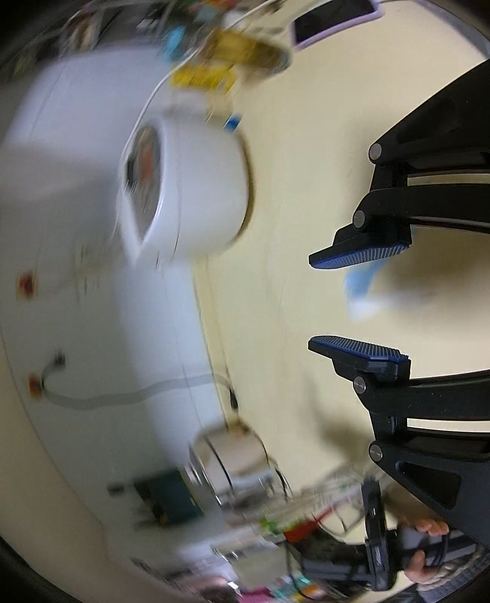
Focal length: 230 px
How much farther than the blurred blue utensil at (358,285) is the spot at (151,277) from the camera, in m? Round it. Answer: 0.34 m
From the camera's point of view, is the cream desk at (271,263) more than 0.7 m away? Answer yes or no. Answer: No
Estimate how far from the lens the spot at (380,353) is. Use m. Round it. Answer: 0.07 m
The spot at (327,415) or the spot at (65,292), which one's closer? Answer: The spot at (327,415)
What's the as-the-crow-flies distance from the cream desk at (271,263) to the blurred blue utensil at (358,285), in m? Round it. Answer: 0.16 m
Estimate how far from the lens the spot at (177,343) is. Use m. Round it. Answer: 0.61 m
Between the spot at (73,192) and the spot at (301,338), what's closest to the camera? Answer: The spot at (301,338)
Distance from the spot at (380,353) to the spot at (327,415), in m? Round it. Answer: 0.29 m
